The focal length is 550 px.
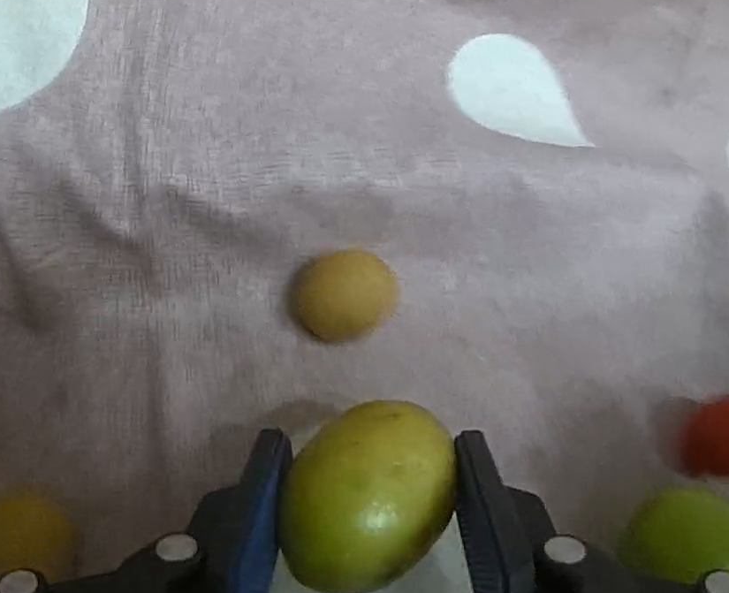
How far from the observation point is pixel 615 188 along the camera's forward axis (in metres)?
0.181

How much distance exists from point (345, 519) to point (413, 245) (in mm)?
93

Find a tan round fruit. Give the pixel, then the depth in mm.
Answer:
(344, 295), 142 mm

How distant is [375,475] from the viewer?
0.312 feet

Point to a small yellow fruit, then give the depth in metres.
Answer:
(24,535), 0.093 metres

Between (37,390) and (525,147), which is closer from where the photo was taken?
(37,390)

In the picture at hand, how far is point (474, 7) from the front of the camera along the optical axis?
19.3 centimetres

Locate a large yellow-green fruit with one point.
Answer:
(368, 498)

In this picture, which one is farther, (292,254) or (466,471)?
(292,254)

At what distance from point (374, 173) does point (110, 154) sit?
0.240 ft

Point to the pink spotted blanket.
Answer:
(289,43)

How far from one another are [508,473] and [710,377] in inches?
3.51

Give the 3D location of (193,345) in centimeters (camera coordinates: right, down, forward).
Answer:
(-4.8, 1.4, 14.7)

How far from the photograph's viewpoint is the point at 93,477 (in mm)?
121

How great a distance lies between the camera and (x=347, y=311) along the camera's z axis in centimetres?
14.3

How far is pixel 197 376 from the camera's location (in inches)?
5.62

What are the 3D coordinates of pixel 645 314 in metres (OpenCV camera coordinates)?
(0.101, 0.006, 0.176)

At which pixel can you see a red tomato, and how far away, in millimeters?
[722,447], 139 millimeters

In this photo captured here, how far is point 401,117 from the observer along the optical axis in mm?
167

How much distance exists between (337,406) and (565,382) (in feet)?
0.238

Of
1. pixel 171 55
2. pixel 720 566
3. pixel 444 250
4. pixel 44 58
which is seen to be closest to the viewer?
pixel 720 566

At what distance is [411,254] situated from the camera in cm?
16.5
